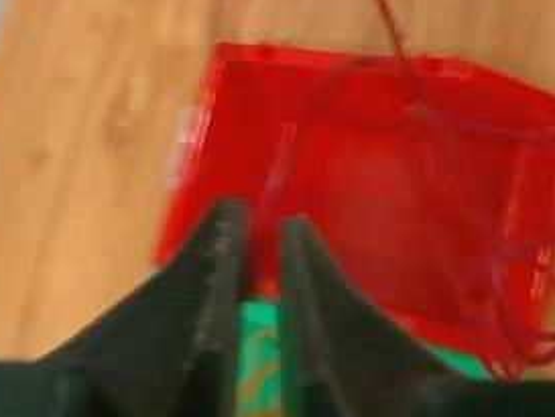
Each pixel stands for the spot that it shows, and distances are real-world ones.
How far off is point (340, 302) from point (102, 293)?
46.8 centimeters
When you look at this photo, can you tell me which of the two, point (405, 247) or point (340, 302), is positioned farther away from the camera that took it?
point (405, 247)
What's the camera's distance to point (102, 293)?
55.5 centimeters
How far away from the viewer does point (511, 265) sit?
38.7 centimeters
